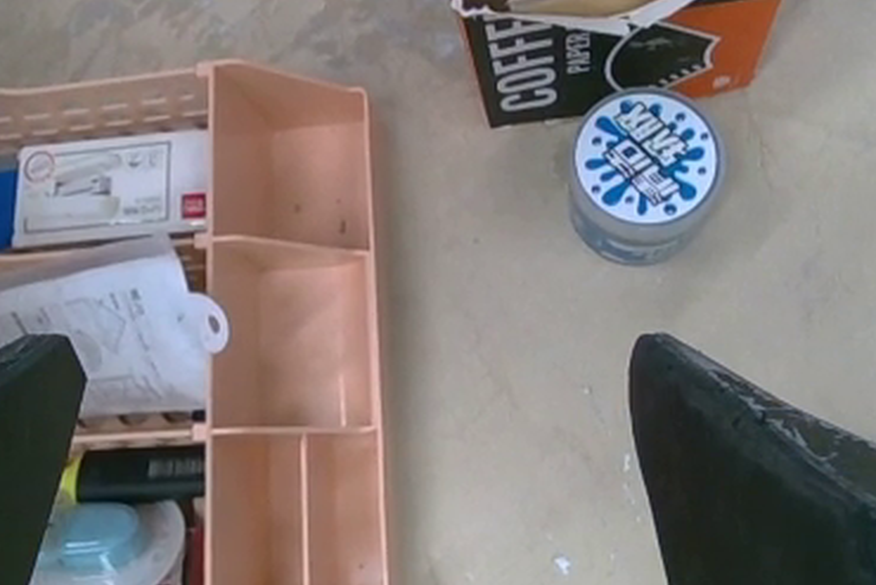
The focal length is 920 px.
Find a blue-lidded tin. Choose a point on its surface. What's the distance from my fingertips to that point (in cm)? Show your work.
Where the fingertips would meet: at (344, 355), depth: about 14.8 cm
Blue-lidded tin: at (649, 157), depth: about 39.1 cm
Forward = object depth - fingertip depth = 39.1 - 14.8 = 24.3 cm
Right of the fingertips: about 11.6 cm
Down from the fingertips: about -4.3 cm
Distance = sqrt(forward^2 + right^2 + down^2) = sqrt(24.3^2 + 11.6^2 + (-4.3)^2) = 27.3 cm
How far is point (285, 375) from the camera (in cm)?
43.4
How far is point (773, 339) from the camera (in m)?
0.428
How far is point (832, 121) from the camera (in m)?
0.451
